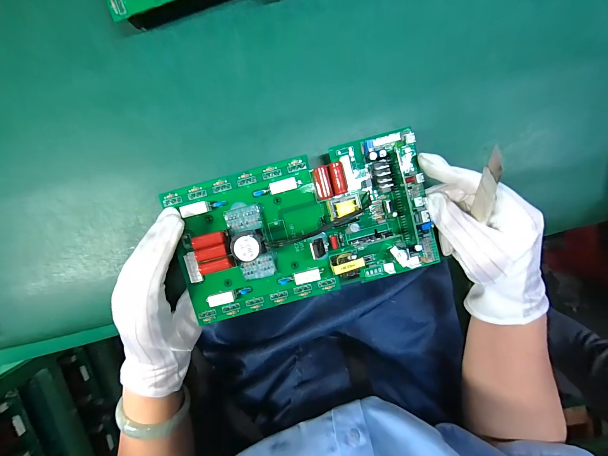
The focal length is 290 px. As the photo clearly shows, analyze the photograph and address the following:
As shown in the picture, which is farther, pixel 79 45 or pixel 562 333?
pixel 562 333

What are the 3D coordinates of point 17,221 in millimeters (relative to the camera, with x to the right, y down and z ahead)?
(-285, -6, 273)

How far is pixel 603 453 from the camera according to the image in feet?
2.876

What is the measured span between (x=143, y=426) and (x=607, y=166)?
0.525 m

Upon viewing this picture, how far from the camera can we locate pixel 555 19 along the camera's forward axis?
0.958 feet

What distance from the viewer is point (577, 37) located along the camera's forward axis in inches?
11.67

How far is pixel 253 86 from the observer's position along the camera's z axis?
281 mm

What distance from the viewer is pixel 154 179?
0.278 m

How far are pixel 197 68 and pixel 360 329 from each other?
36.4cm

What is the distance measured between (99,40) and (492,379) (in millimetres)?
510

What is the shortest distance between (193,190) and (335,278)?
152mm

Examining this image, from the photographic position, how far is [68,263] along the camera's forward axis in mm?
275

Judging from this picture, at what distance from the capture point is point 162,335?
0.233m

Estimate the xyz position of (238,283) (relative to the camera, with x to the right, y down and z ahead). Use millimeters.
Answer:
(-62, 52, 259)

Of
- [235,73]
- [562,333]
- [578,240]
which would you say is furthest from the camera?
[578,240]

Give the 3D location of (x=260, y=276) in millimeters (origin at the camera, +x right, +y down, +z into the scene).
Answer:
(-40, 44, 254)

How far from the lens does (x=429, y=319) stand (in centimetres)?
39.2

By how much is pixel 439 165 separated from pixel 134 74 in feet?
0.963

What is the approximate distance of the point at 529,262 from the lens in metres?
0.233

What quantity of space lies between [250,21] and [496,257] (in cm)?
29.7

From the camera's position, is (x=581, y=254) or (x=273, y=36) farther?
(x=581, y=254)

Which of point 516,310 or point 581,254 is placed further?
point 581,254

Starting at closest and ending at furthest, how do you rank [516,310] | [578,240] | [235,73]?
1. [516,310]
2. [235,73]
3. [578,240]
